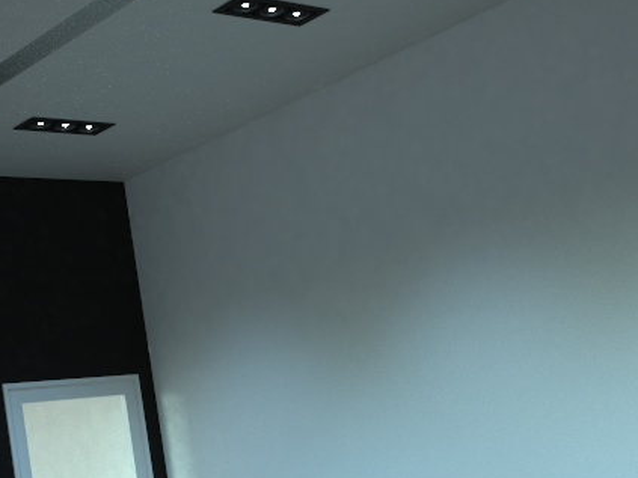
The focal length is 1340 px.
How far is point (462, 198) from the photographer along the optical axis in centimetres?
820

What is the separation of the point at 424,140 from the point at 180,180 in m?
2.47

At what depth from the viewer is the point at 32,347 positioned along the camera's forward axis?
385 inches

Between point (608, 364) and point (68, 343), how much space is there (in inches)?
171

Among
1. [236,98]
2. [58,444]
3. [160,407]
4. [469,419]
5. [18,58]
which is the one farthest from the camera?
[160,407]

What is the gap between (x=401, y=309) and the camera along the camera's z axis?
8550 millimetres

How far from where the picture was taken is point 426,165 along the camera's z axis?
27.6ft

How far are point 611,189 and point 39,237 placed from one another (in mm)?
4545

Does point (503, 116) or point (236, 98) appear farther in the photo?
point (236, 98)

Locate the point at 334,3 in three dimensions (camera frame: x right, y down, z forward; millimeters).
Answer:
(81, -1285, 7563)

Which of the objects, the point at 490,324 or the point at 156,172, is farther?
the point at 156,172

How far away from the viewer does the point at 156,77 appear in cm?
831

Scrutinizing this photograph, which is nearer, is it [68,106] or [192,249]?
[68,106]

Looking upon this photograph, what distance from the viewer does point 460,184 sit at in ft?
27.0

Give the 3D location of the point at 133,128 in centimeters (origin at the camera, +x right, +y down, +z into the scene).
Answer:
(-128, -75, 932)

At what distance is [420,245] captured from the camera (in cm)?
845

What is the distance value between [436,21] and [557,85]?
0.89 m

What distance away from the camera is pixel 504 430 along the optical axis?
26.0 ft

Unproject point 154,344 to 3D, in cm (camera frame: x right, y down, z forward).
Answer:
(-129, 83, 1044)

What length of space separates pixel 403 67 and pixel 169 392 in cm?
331

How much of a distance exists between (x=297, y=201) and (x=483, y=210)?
1631mm

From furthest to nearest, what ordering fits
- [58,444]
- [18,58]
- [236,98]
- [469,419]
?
1. [58,444]
2. [236,98]
3. [469,419]
4. [18,58]

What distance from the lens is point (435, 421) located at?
8.33m
